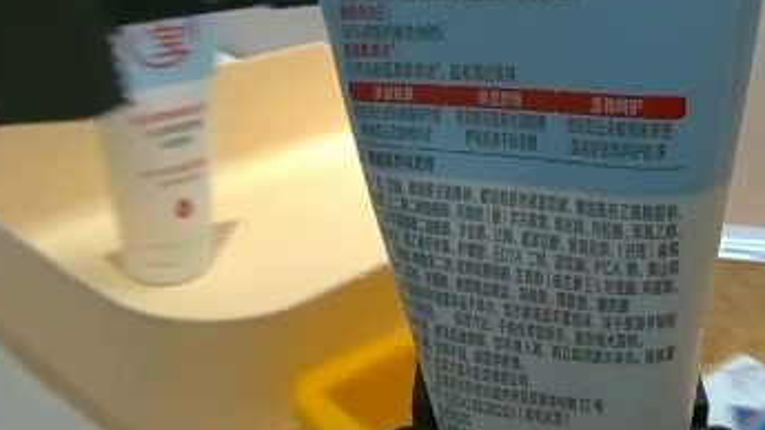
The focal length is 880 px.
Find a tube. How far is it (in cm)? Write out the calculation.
Location: (154, 136)
Edges: (105, 151), (209, 151)
Span in the image = 209 - 105 = 104 px
True span ≈ 5.0 cm
Distance from the camera = focal length * true span / span in the image = 880 * 5.0 / 104 = 42.3 cm
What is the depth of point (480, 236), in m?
0.118
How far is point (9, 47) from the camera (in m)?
0.155
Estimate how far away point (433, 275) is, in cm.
12.5
